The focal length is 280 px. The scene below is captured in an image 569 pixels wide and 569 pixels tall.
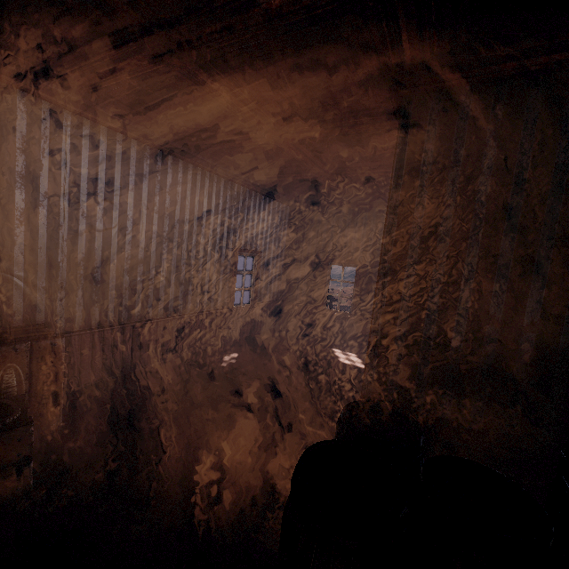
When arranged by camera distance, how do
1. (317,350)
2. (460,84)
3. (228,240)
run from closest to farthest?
1. (460,84)
2. (228,240)
3. (317,350)

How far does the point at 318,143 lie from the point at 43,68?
335 centimetres

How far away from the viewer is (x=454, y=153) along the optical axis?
237cm

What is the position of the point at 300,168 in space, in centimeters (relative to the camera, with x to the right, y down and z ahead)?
(32, -226, 553)

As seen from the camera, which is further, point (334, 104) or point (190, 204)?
point (190, 204)

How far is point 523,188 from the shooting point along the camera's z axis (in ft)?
7.10

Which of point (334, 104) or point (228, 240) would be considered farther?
point (228, 240)

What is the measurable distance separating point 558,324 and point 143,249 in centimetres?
519

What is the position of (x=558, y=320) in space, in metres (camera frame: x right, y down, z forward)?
(2.01, 0.26, 2.09)

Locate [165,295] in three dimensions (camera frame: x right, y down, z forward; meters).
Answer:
(-2.20, 0.21, 5.26)

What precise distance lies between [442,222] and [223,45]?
2.41 meters

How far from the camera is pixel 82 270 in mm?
3994

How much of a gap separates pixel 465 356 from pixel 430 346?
0.26 m

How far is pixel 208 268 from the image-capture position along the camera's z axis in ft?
20.1

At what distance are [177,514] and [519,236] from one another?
11.6 ft

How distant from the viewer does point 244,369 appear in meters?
5.45

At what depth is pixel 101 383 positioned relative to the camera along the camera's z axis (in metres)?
4.35

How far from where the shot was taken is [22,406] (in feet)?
8.64

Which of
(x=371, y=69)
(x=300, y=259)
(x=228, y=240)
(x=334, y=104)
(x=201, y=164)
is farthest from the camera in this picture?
(x=300, y=259)

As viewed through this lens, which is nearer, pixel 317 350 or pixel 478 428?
pixel 478 428

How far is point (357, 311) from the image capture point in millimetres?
7812

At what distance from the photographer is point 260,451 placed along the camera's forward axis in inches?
127

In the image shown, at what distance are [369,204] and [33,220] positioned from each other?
6.81m
